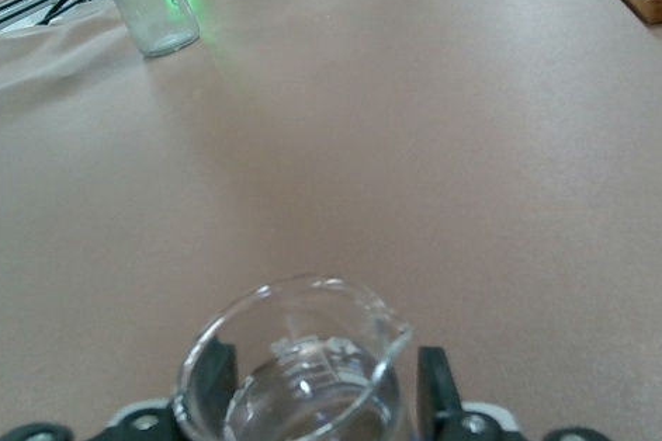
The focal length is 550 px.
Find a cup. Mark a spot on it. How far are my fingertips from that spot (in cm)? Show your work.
Where the fingertips would meet: pixel (328, 372), depth ≈ 16.4 cm
Cup: pixel (319, 403), depth ≈ 14.4 cm
Forward = object depth - fingertip depth = 14.4 - 16.4 = -2.0 cm
Right of the fingertips ≈ -0.1 cm
Down from the fingertips ≈ 0.1 cm
Distance = √(forward² + right² + down²) = √((-2.0)² + (-0.1)² + 0.1²) = 2.0 cm
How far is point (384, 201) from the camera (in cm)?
26.0
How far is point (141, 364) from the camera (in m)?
0.210
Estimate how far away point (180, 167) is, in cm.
34.7
